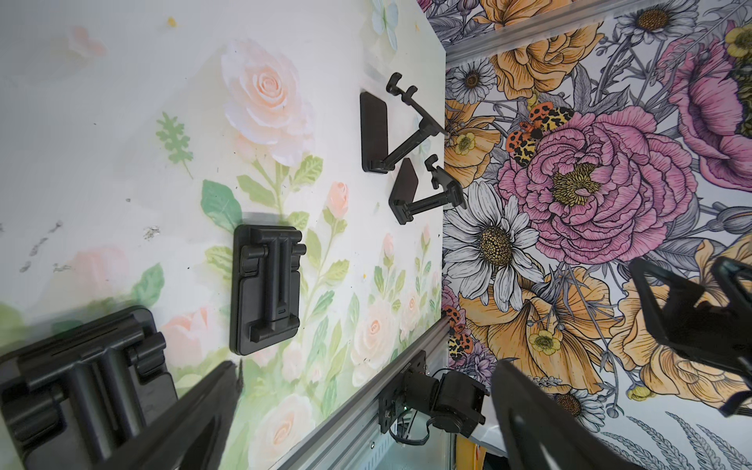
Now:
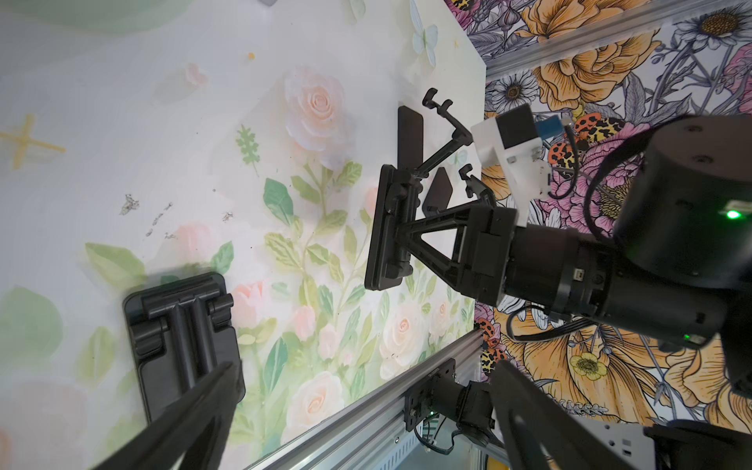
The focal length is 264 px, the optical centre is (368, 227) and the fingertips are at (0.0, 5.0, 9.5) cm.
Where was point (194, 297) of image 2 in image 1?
[104, 348]
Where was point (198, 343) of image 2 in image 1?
[115, 405]
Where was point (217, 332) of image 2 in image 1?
[144, 384]
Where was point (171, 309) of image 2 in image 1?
[68, 370]
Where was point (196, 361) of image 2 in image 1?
[114, 428]
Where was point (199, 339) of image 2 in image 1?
[116, 399]
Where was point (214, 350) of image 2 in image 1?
[142, 408]
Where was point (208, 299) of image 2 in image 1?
[126, 346]
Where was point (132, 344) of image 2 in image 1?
[9, 429]
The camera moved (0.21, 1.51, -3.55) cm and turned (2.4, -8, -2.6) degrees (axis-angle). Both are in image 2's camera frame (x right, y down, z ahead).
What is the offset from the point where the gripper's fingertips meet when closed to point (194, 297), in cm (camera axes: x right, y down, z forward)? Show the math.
In image 1: (104, 348)
Lens distortion: small
Corrected for the turn = (104, 348) rotated by (-2.4, 8, 2.6) degrees = (161, 336)
Shift in y = 336 - 297 = 39 px
Pixels from centre = 336 - 227 = 109 px
Depth = (focal length × move down - pixels from centre × move ahead) / shift = (264 × 1.51 - 109 × (-3.55)) / 39 = (398.64 - (-386.95)) / 39 = 785.59 / 39 = 20.1 cm
Right of the camera ≈ -13.2 cm
Down from the camera ≈ 5.0 cm
Offset = (right, down, depth) - fingertips = (-13.2, 5.0, 20.1) - (0.0, 5.0, 9.5) = (-13.2, 0.0, 10.6) cm
Is that point where the fingertips would close? no
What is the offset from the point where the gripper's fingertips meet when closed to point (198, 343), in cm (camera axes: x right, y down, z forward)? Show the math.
In image 1: (115, 405)
Lens distortion: small
Corrected for the turn = (115, 405) rotated by (-2.4, 8, 2.6) degrees = (165, 390)
Shift in y = 390 - 343 = 47 px
Pixels from centre = 390 - 227 = 163 px
Depth = (focal length × move down - pixels from centre × move ahead) / shift = (264 × 1.51 - 163 × (-3.55)) / 47 = (398.64 - (-578.65)) / 47 = 977.29 / 47 = 20.8 cm
Right of the camera ≈ -13.4 cm
Down from the camera ≈ 8.6 cm
Offset = (right, down, depth) - fingertips = (-13.4, 8.6, 20.8) - (0.0, 5.0, 9.5) = (-13.4, 3.6, 11.3) cm
Is that point where the fingertips would close? no
